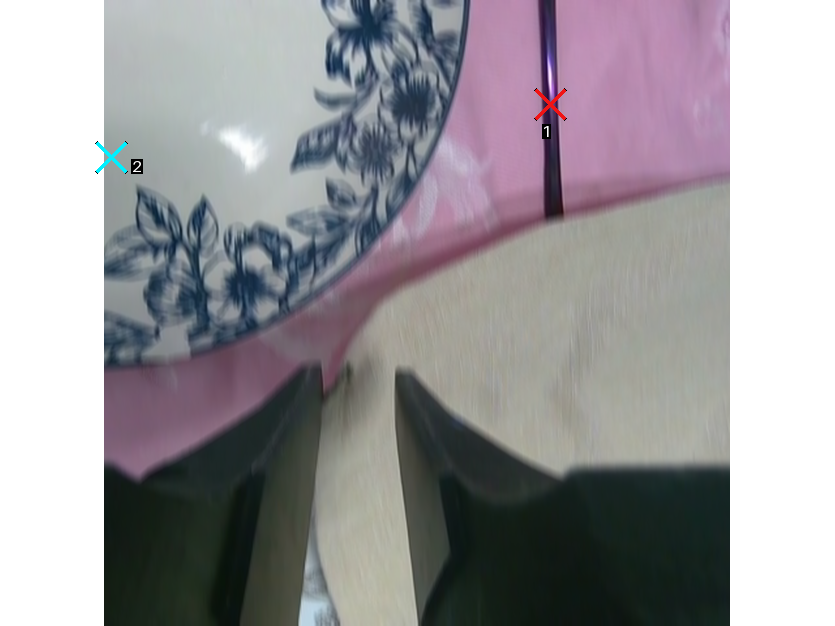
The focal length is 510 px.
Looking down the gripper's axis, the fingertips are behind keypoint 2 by 2.0in.
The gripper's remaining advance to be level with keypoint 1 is 4.1in.
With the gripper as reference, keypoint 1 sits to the right.
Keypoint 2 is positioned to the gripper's left.
